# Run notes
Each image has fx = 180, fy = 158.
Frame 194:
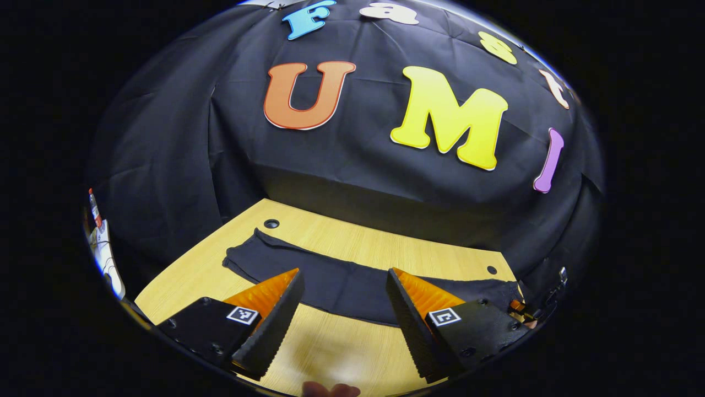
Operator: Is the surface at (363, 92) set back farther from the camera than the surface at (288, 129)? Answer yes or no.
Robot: No
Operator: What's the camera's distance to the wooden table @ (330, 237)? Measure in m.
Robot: 0.573 m
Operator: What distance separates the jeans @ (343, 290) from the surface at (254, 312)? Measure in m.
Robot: 0.377 m
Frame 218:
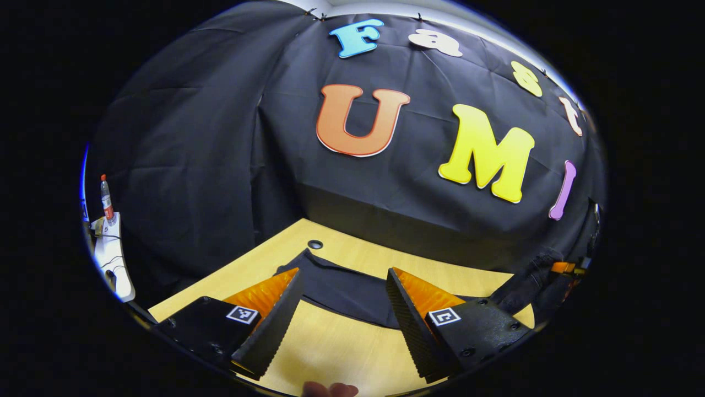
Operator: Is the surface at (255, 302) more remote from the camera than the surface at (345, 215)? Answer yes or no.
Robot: No
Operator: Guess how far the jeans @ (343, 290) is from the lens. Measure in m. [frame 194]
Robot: 0.392 m
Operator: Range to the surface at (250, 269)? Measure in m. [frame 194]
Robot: 0.360 m
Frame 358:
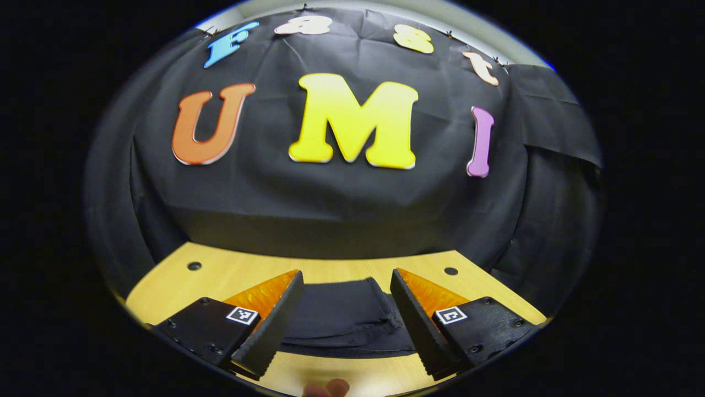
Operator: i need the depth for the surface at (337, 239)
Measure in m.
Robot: 0.516 m
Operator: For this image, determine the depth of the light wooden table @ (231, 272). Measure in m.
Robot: 0.392 m
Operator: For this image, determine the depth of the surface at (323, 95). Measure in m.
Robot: 0.406 m
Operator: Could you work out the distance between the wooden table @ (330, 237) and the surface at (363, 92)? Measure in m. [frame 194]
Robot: 0.542 m
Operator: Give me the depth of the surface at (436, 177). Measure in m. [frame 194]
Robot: 0.493 m
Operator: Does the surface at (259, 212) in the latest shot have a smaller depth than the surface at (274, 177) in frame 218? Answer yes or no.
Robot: Yes
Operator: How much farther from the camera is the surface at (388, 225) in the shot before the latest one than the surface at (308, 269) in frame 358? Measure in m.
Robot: 0.131 m
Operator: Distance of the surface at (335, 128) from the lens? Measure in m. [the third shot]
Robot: 0.431 m
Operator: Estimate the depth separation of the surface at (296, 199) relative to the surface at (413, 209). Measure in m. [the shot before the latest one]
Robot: 0.150 m
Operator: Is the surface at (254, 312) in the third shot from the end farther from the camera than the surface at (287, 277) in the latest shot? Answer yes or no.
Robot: No
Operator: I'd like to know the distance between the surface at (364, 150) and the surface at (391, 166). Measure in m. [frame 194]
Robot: 0.100 m
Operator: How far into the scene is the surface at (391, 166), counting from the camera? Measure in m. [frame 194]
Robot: 0.514 m
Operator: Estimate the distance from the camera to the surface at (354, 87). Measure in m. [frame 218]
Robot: 0.531 m
